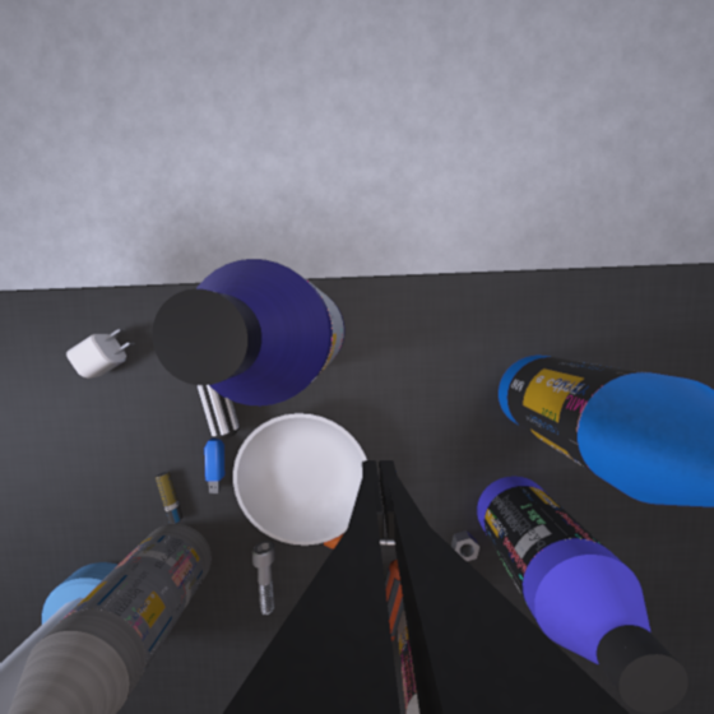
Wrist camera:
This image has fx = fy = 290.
Input: Compute the lateral displacement of the nut at (468, 550) from the center of the fingertips. Measure in cm. Count right as positive.
Output: 8.8
Input: The nut at (468, 550) relative to the end effector axis, up/down, as seen from the wrist camera, in cm? Use signs: + is up.
Output: -13.2
Input: What horizontal-and-vertical displacement aligns the gripper with the bottle at (232, 335), in cm? Use signs: + is right and up.
Output: [-4.7, 5.9]
